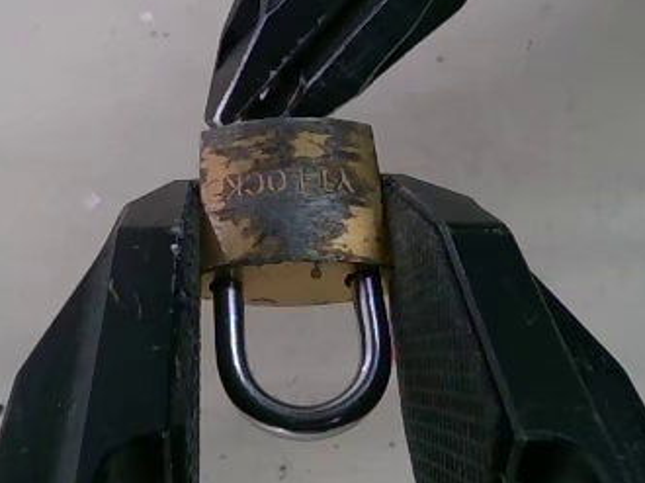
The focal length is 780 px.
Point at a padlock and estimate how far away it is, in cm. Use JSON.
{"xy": [288, 184], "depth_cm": 9.2}
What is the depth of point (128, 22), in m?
0.30
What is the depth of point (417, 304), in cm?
8.2
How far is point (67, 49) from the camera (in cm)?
29.3
